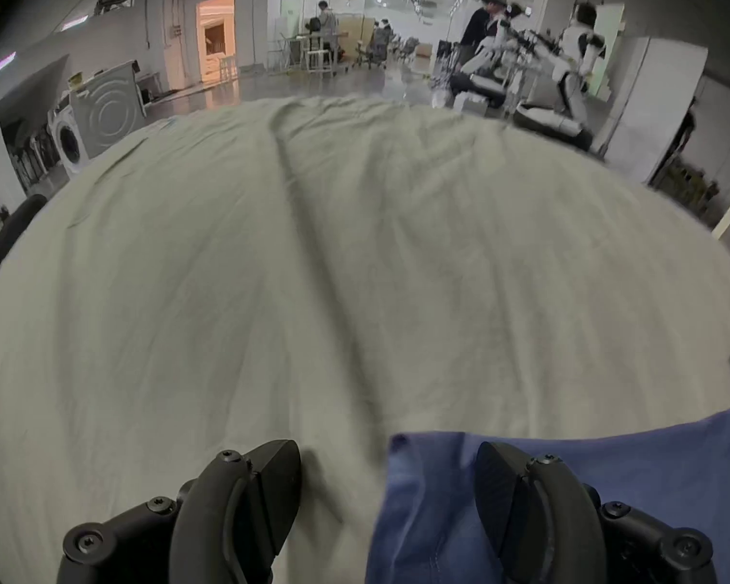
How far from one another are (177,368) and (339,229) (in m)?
0.124

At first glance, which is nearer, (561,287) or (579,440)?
(579,440)

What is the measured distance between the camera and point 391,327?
0.129 meters

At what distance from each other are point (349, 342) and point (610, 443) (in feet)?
0.471

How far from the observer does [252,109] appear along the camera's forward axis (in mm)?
411

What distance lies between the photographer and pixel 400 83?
323.4 centimetres

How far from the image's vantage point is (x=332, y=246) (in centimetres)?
16.4

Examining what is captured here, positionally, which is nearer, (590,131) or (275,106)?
(275,106)

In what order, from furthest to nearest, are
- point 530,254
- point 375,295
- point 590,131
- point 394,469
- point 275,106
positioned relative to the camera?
1. point 590,131
2. point 275,106
3. point 530,254
4. point 375,295
5. point 394,469

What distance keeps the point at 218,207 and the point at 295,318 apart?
13.3 cm

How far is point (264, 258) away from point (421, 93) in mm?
3698

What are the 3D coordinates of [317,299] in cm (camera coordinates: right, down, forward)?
(-2.4, 0.4, 13.8)

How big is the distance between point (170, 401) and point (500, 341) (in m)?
0.162

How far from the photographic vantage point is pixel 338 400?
0.345 feet

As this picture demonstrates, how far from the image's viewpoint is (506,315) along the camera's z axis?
0.444ft

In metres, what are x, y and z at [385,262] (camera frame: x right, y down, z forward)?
(0.012, -0.017, 0.157)

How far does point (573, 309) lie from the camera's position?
0.459ft

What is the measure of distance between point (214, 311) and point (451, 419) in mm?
127

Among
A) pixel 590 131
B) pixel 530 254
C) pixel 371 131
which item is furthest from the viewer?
pixel 590 131

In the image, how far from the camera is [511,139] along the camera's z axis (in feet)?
1.196

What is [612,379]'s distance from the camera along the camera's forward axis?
0.108 metres

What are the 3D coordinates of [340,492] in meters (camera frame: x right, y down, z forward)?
(-0.011, 0.072, 0.081)
